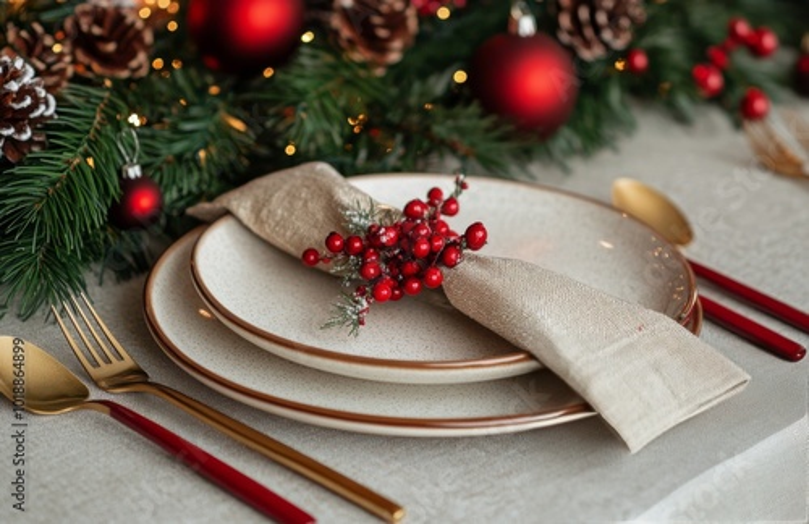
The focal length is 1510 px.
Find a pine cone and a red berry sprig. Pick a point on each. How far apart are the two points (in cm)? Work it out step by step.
Pine cone: pixel (42, 55), depth ≈ 79.7 cm
Red berry sprig: pixel (395, 253), depth ≈ 71.3 cm
Gap in the image plane ≈ 21.4 cm
Depth gap = 79.7 - 71.3 = 8.4 cm
Total distance = √(gap in the image plane² + depth gap²) = √(21.4² + 8.4²) = 23.0 cm
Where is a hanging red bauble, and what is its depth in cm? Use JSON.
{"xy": [525, 78], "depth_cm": 90.8}
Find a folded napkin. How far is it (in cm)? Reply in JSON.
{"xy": [523, 309], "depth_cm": 67.4}
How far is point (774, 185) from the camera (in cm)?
94.6
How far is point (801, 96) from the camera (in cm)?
112.5
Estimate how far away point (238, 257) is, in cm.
75.9
